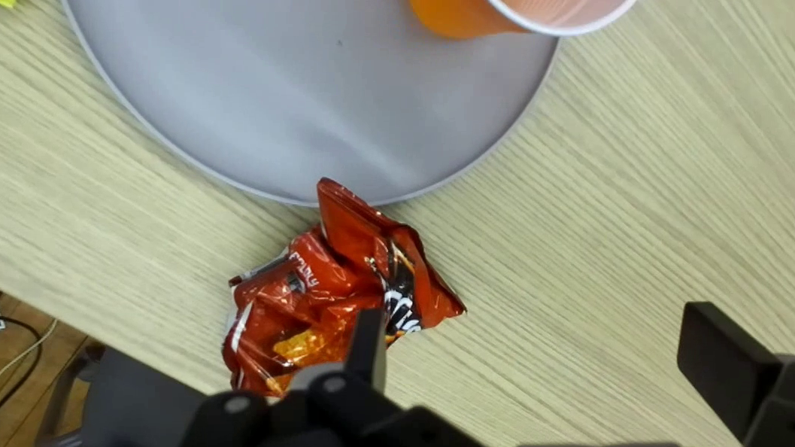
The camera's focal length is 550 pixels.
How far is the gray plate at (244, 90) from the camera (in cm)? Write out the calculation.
True size ≈ 22.1 cm
Opposite edges: (122, 103), (529, 103)
Size in the image = 529 − 122 = 407 px
Depth = focal length × true size / size in the image = 550 × 22.1 / 407 = 29.9 cm
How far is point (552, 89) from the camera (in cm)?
34.2
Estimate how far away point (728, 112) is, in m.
0.381
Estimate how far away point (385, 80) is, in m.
0.309
